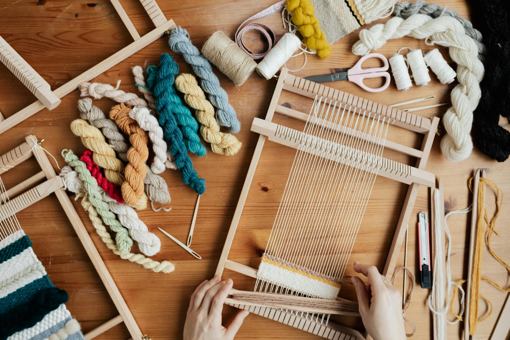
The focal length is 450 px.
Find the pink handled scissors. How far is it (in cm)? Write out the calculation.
Pixel: (358, 74)
Opposite edges: (305, 78), (389, 73)
Apparent span = √((389 - 305)² + (78 - 73)²) = 84 px
Real span ≈ 13.4 cm
Depth = focal length · real span / apparent span = 450 · 13.4 / 84 = 71.8 cm
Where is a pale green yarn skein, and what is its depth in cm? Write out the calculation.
Pixel: (98, 201)
Opposite edges: (65, 148), (129, 250)
Apparent span = √((129 - 65)² + (250 - 148)²) = 120 px
Real span ≈ 18.4 cm
Depth = focal length · real span / apparent span = 450 · 18.4 / 120 = 69.0 cm
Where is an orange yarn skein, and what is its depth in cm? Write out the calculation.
Pixel: (133, 157)
Opposite edges: (126, 105), (139, 209)
Apparent span = √((139 - 126)² + (209 - 105)²) = 105 px
Real span ≈ 15.5 cm
Depth = focal length · real span / apparent span = 450 · 15.5 / 105 = 66.4 cm
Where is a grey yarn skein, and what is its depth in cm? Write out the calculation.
Pixel: (207, 78)
Opposite edges: (174, 29), (238, 131)
Apparent span = √((238 - 174)² + (131 - 29)²) = 120 px
Real span ≈ 18.2 cm
Depth = focal length · real span / apparent span = 450 · 18.2 / 120 = 68.2 cm
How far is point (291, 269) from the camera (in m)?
0.684
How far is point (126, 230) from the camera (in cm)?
69.7
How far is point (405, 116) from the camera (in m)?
0.688
